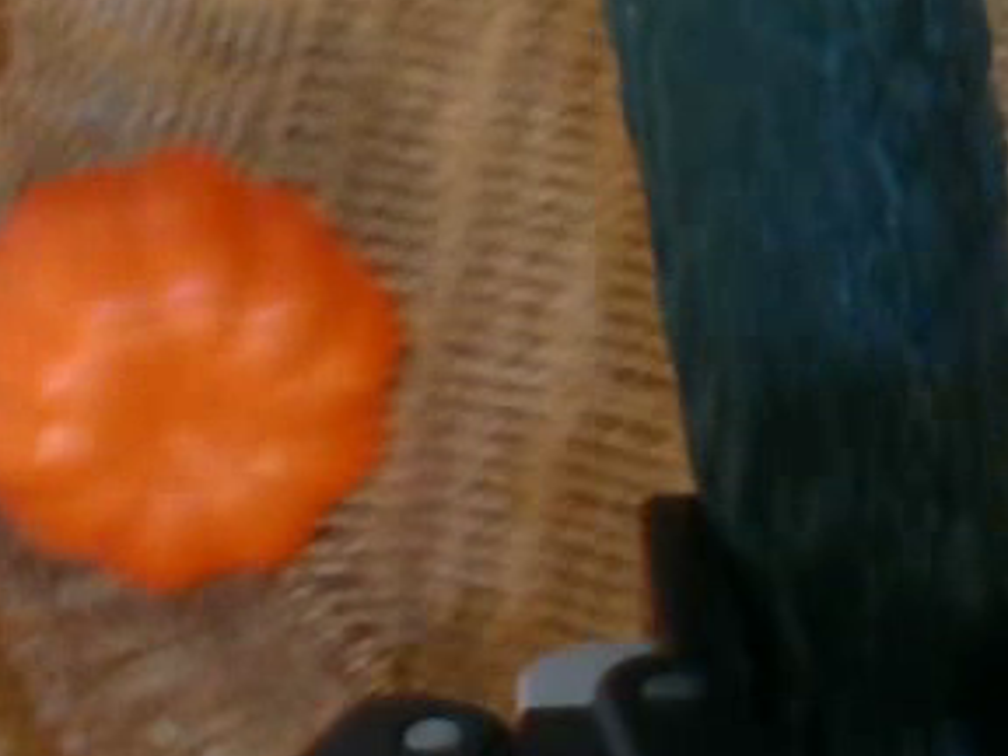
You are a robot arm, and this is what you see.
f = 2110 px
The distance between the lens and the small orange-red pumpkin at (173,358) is 37 cm.
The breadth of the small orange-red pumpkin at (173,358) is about 8 cm.
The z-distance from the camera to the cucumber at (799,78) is 15 cm.
